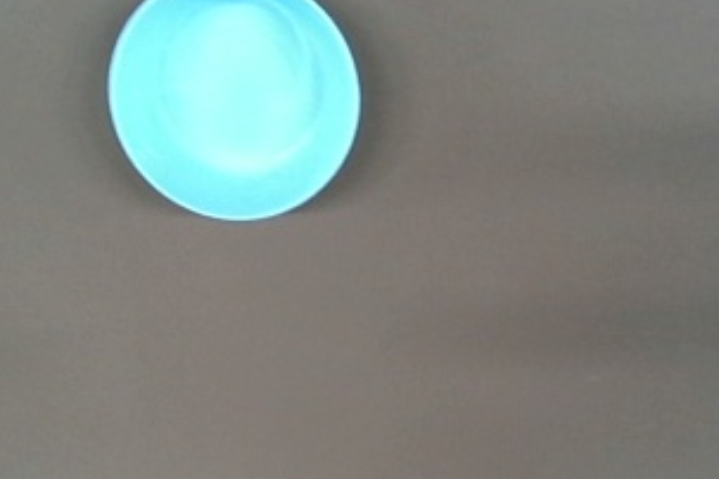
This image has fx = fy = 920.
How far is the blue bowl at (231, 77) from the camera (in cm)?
44.6
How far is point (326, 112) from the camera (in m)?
0.478
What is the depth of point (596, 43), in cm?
48.2
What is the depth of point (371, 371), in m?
0.557
